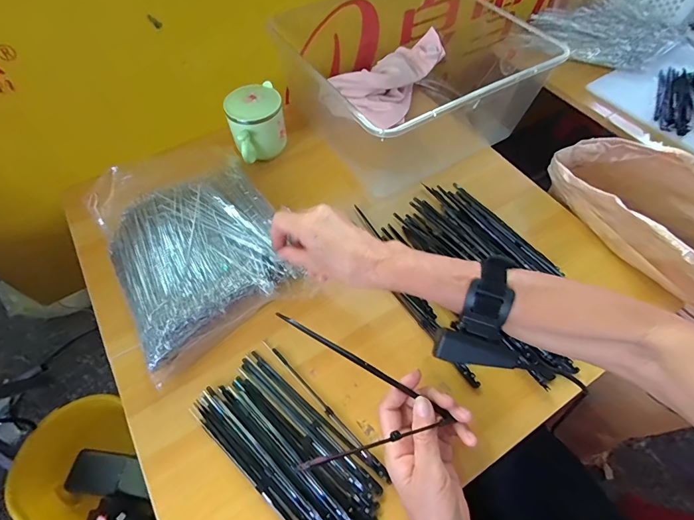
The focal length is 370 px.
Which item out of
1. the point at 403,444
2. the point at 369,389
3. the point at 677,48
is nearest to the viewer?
the point at 403,444

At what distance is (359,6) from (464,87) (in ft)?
1.164

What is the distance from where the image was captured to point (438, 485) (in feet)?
0.993

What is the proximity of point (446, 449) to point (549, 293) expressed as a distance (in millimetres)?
171

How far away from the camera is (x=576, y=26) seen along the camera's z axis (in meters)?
0.783

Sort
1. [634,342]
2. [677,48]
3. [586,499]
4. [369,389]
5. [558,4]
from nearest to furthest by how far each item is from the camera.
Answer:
[634,342]
[369,389]
[586,499]
[677,48]
[558,4]

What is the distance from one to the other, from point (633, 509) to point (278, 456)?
2.616 feet

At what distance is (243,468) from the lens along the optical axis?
351 millimetres

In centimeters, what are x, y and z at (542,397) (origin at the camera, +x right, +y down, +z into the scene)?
(20.1, 14.2, 38.9)

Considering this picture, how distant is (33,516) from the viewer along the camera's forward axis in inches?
18.00

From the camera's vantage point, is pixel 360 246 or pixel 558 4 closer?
pixel 360 246

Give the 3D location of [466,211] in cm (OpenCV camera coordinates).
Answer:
(16.0, -6.5, 50.5)

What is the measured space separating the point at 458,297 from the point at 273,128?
366mm

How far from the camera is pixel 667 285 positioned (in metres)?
0.438

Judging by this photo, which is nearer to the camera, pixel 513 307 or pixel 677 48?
pixel 513 307

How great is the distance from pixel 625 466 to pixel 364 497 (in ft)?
2.597

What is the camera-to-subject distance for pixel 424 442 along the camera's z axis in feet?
1.035

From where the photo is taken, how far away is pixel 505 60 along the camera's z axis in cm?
55.2

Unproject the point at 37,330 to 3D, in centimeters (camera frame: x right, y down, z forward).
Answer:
(-85.5, 19.4, 102.0)

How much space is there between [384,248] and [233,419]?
22.7cm

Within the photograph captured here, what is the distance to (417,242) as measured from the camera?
48.8 cm

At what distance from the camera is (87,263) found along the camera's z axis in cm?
47.1

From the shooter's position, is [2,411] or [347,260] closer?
[347,260]
